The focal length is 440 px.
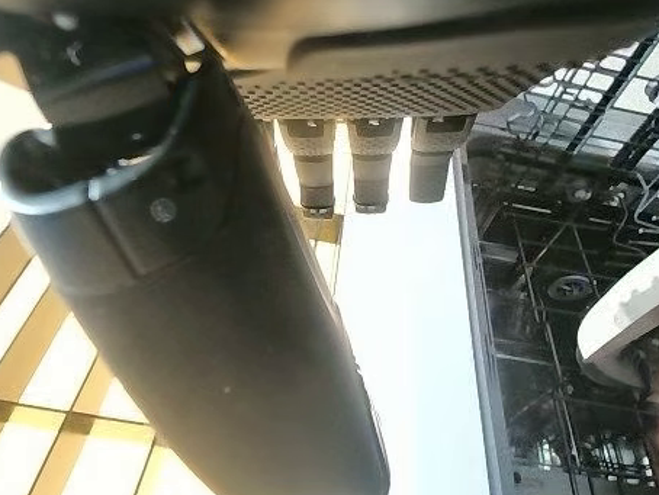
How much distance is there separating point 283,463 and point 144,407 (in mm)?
22

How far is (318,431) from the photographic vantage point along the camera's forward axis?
6.5cm

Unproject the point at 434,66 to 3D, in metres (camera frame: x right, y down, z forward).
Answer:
(0.015, -0.025, 0.064)

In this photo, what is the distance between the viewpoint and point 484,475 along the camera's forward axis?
243 mm

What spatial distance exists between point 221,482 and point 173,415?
0.045ft

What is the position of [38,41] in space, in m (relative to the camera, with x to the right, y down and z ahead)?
(-0.031, -0.022, 0.049)

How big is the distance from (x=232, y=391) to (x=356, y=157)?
0.110m

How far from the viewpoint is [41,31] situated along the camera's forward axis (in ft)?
0.159

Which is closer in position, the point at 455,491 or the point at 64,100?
the point at 64,100

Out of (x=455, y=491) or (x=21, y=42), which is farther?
(x=455, y=491)

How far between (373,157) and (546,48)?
97 millimetres

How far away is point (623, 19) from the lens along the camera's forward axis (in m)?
0.051

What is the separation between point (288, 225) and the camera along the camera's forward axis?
6.2cm

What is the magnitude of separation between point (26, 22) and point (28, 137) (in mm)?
12

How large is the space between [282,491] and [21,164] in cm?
5.7

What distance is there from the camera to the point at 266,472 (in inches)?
2.57

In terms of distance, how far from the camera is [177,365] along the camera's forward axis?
5.9 centimetres

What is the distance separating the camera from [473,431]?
262mm

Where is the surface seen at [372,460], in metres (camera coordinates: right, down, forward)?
(0.007, 0.037, 0.073)

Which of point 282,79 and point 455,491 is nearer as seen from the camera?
point 282,79

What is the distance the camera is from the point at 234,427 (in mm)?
63
